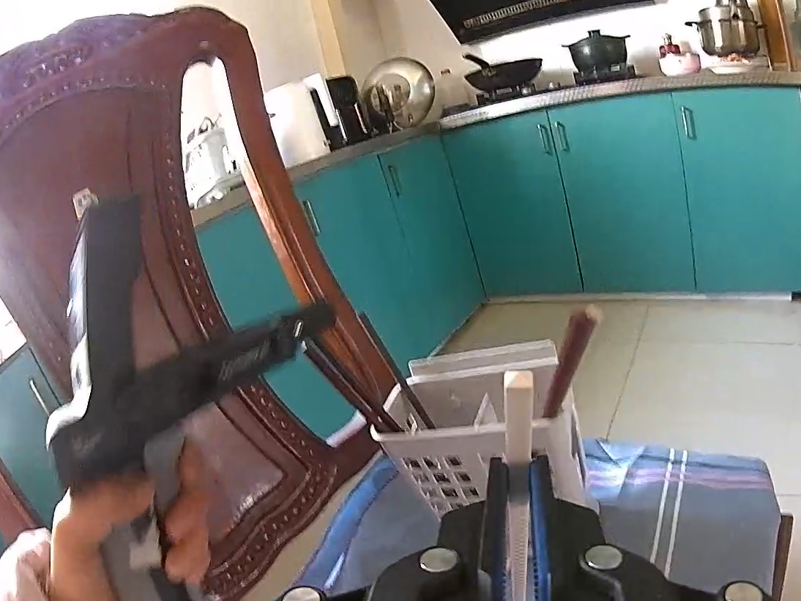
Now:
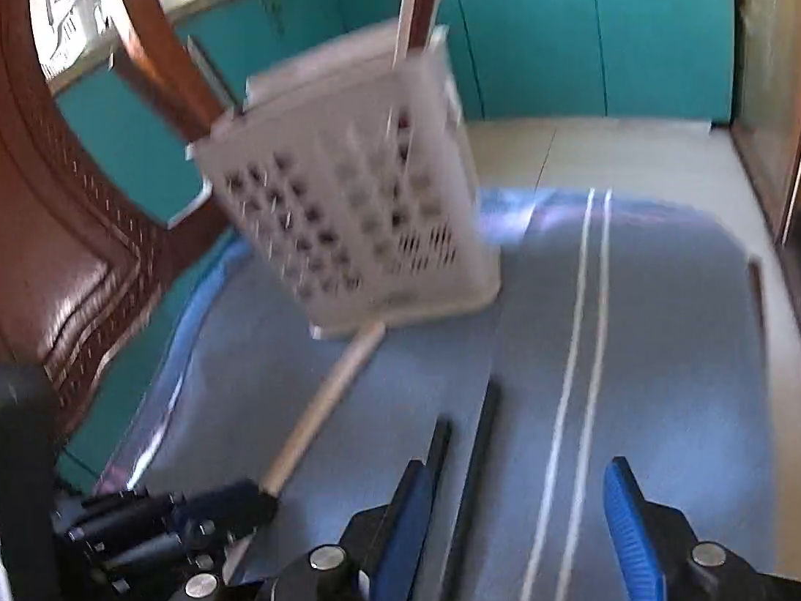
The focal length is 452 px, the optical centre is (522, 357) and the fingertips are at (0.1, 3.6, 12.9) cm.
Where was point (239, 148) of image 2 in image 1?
[419, 447]
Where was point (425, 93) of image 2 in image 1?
[559, 437]
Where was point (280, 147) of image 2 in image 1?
[451, 453]
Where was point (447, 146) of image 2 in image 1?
[572, 463]
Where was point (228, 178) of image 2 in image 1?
[407, 461]
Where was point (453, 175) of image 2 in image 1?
[574, 479]
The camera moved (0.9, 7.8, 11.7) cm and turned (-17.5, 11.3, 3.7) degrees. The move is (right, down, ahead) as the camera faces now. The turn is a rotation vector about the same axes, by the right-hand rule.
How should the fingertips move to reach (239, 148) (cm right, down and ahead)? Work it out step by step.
In image 1: (419, 447)
Lens distortion: too large to triangulate
Depth ~ 17.1 cm
Right of the camera ~ -13.8 cm
Down from the camera ~ -10.2 cm
From the fingertips = (right, down, depth) - fingertips = (-13.8, -10.2, 17.1) - (0.1, 3.6, 12.9) = (-13.9, -13.8, 4.2) cm
Between the fingers? no
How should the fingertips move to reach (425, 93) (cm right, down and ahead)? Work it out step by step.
In image 1: (559, 437)
Lens distortion: too large to triangulate
Depth ~ 16.7 cm
Right of the camera ~ -4.2 cm
Down from the camera ~ -11.4 cm
From the fingertips = (right, down, depth) - fingertips = (-4.2, -11.4, 16.7) - (0.1, 3.6, 12.9) = (-4.3, -15.0, 3.8) cm
Between the fingers? no
